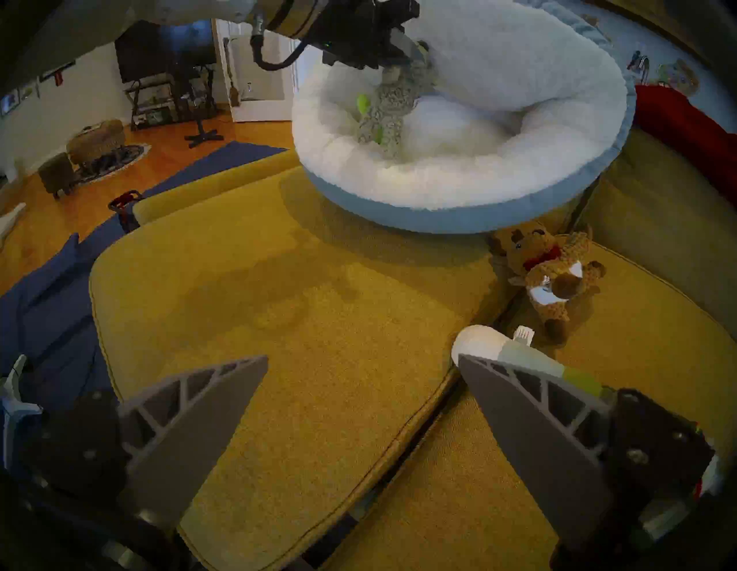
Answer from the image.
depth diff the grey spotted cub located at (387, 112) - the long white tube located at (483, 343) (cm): 4.9
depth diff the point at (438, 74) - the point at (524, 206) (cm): 5.1
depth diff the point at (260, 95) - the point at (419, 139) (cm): 253.3
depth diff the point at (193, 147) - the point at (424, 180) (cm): 229.5
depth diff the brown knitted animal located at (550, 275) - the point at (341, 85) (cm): -19.2
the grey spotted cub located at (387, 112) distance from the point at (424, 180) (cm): 10.4
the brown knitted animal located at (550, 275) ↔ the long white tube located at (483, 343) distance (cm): 11.0
